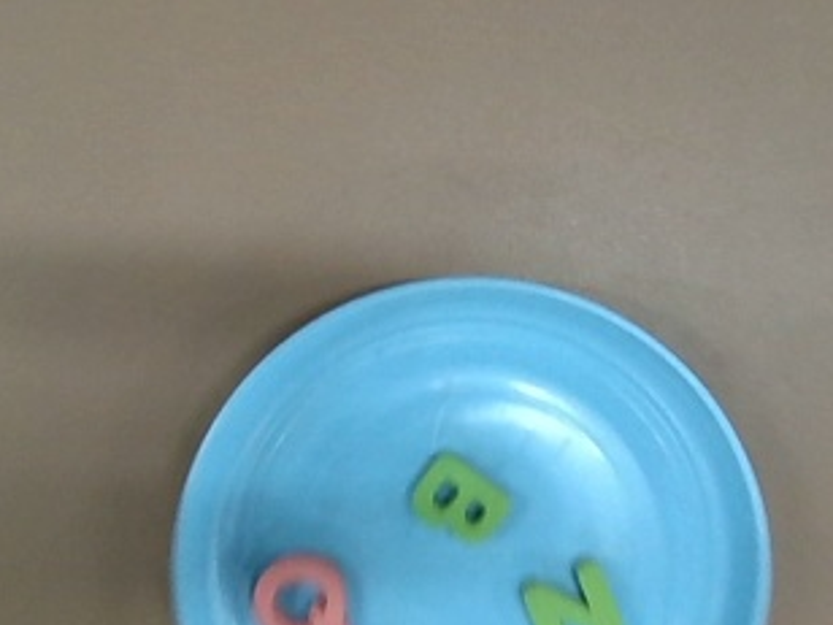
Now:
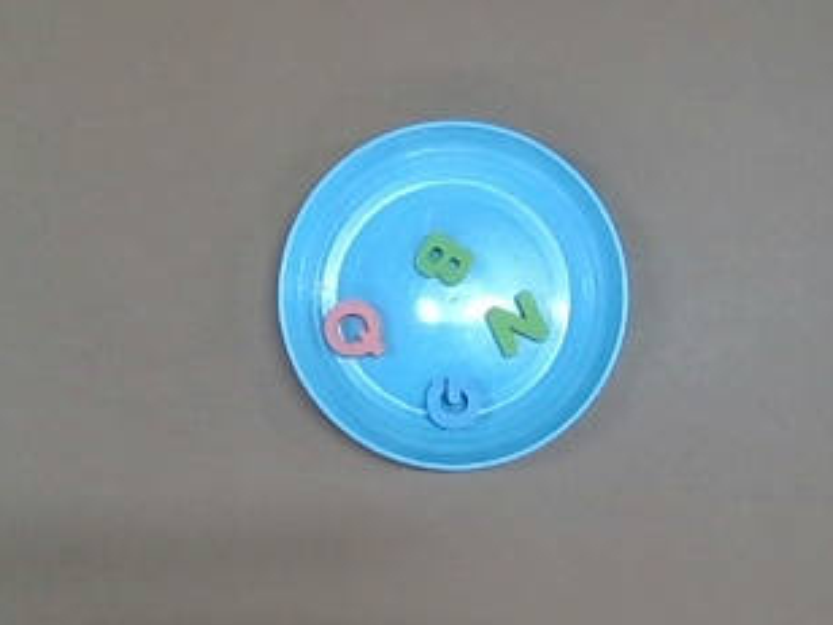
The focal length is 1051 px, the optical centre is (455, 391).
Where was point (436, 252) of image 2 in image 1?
[448, 489]
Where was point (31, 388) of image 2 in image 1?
out of view
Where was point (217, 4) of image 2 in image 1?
[99, 27]
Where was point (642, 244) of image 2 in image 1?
[790, 488]
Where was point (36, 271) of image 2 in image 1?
out of view
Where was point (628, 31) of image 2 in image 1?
[805, 121]
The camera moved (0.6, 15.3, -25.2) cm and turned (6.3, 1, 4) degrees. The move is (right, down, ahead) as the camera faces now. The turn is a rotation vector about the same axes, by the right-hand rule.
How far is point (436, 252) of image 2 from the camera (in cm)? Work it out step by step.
Match in image 1: (448, 489)
Lens distortion: small
Without the rotation = (448, 489) rotated by (-6.3, -1, -4) degrees = (440, 608)
Disparity in y = 608 - 252 = 356 px
Pixels from centre = 608 - 391 = 217 px
Depth = (focal length * move down - pixels from centre * move ahead) / disparity = (1051 * 15.3 - 217 * (-25.2)) / 356 = (16080.3 - (-5468.4)) / 356 = 21548.7 / 356 = 60.5 cm
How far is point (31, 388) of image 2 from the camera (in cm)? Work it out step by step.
Match in image 1: out of view, so can't triangulate
Depth: about 61.2 cm
